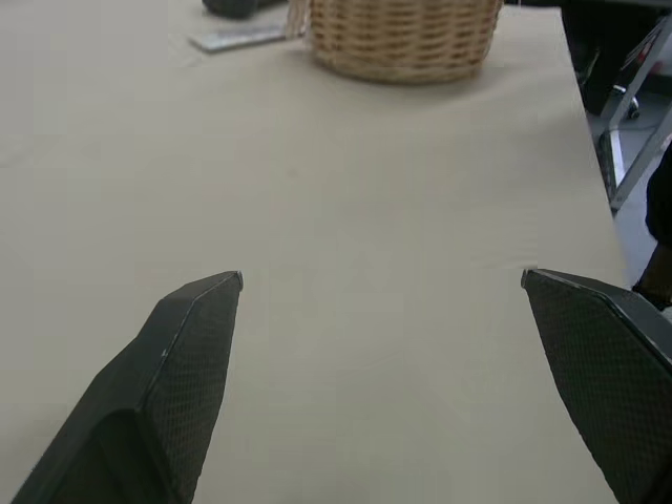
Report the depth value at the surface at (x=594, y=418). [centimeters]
Roughly 7.5 cm.

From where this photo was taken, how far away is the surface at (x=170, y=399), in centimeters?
Roughly 6.3 cm from the viewpoint.

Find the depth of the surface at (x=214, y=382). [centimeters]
It's roughly 8.2 cm from the lens.

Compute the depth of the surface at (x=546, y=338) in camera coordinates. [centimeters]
That's 9.4 cm.

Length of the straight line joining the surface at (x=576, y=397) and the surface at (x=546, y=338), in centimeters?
Close to 1.5 cm.

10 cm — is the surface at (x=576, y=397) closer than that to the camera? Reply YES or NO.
YES

